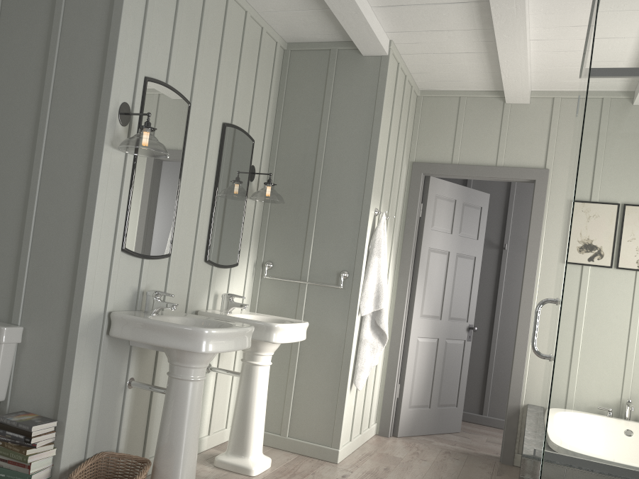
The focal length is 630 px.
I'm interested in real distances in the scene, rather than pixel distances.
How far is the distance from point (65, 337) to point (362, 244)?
2046 mm

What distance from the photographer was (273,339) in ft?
11.3

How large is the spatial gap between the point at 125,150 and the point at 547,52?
2.78 metres

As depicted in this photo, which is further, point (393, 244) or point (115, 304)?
point (393, 244)

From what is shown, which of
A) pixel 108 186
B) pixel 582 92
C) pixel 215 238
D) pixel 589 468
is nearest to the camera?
pixel 589 468

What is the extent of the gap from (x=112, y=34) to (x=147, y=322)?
1.29 meters

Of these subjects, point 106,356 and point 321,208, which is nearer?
point 106,356

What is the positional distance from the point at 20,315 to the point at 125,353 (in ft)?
1.71

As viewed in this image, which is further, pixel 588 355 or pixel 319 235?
pixel 319 235

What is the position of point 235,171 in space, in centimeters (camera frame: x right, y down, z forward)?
(-52, -42, 388)

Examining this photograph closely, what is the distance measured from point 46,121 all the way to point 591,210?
2297 mm

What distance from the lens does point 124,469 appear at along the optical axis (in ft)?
9.53

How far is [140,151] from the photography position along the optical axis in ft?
9.43

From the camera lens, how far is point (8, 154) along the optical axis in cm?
290

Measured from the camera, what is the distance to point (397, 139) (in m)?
4.67

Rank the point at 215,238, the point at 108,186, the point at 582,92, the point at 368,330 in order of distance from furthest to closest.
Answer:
the point at 368,330 > the point at 215,238 > the point at 108,186 > the point at 582,92

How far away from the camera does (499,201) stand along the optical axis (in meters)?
6.16

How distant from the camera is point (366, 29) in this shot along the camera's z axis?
3.81 metres

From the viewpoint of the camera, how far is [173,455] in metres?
2.84

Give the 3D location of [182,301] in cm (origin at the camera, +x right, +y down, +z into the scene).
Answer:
(-77, 35, 347)

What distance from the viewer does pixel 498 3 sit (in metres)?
3.30

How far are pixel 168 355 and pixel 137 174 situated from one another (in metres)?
0.87

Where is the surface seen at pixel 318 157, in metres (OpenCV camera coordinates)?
(-0.01, -0.55, 4.28)
